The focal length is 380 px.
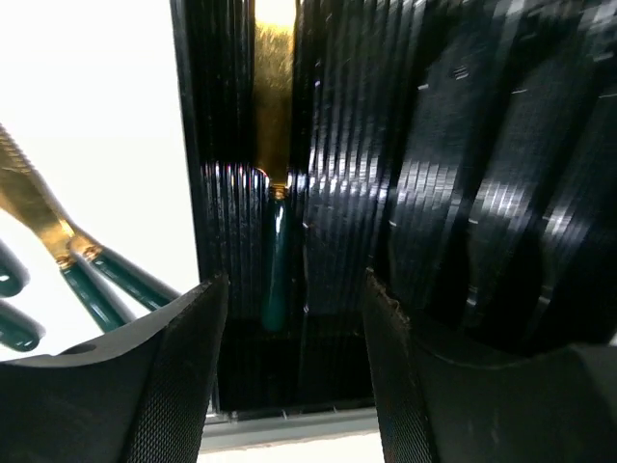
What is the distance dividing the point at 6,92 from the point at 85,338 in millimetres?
136

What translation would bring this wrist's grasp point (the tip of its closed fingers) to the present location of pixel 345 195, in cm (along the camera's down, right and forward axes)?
(-3.6, 2.4, 3.2)

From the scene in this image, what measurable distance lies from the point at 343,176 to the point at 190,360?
10.8 centimetres

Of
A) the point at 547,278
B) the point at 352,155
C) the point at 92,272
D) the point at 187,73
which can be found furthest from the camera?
the point at 547,278

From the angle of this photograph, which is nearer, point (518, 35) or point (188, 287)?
point (518, 35)

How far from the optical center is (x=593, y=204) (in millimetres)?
206

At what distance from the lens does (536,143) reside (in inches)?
7.15

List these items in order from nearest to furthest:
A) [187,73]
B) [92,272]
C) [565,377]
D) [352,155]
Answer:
[565,377] < [187,73] < [352,155] < [92,272]

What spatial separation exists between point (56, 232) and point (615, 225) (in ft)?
0.926

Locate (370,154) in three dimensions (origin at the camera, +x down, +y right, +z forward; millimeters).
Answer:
(-36, 28, 172)

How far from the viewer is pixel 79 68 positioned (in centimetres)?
14.2

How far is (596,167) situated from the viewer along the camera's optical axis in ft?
0.635

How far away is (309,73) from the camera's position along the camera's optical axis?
0.490 feet

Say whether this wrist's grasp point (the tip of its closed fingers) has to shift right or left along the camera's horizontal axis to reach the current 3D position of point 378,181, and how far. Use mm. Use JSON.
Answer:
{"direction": "right", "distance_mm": 39}

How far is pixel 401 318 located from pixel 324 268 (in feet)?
0.361

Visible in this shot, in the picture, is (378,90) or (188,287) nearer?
(378,90)

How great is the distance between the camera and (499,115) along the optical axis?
171mm

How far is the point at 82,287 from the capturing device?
0.620 ft

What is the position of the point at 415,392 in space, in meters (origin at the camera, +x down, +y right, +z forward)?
(0.030, 0.020, 0.072)

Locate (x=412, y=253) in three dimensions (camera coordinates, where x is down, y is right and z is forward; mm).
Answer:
(10, 57, 207)

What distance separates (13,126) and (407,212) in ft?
0.580

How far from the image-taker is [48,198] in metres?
0.166

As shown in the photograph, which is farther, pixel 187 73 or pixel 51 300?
pixel 51 300

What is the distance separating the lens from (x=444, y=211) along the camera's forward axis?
196 millimetres

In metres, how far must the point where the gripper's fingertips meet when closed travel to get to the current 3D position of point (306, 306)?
0.070

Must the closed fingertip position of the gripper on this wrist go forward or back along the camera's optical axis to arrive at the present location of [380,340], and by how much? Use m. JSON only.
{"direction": "back", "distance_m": 0.044}

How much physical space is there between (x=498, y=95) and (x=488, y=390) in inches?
6.17
